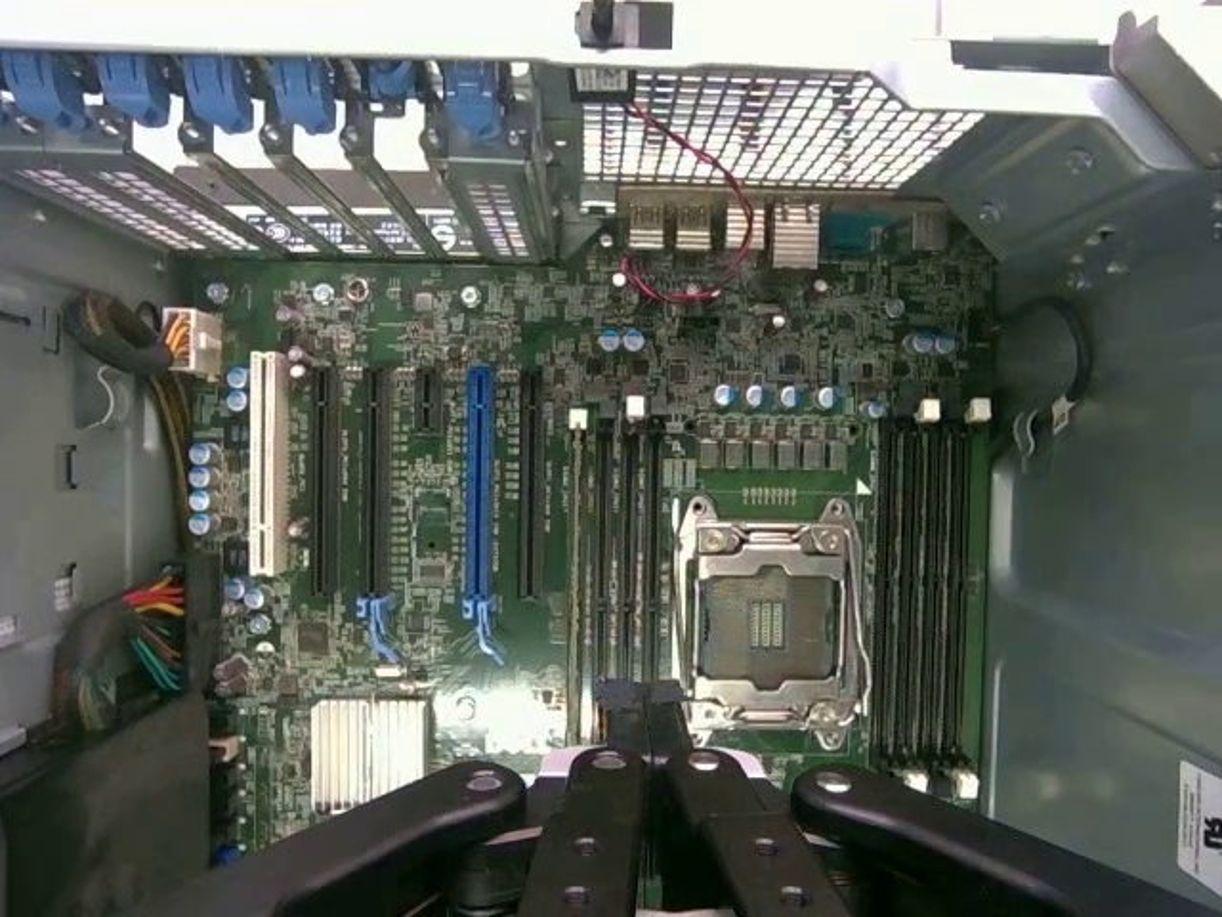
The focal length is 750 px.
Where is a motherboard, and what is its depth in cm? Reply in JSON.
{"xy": [489, 491], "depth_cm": 30.0}
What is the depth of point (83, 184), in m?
0.21
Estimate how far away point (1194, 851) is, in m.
0.20
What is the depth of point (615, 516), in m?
0.30
